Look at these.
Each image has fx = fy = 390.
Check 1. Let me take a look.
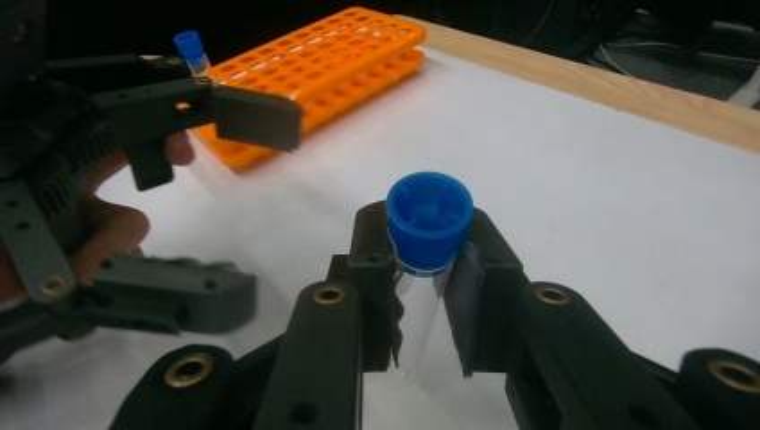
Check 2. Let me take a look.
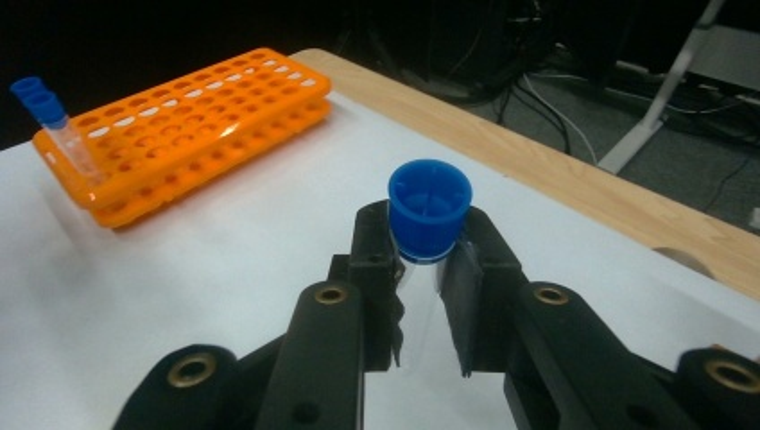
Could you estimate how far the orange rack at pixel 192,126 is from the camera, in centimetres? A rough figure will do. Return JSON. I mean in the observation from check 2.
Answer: {"value_cm": 34}
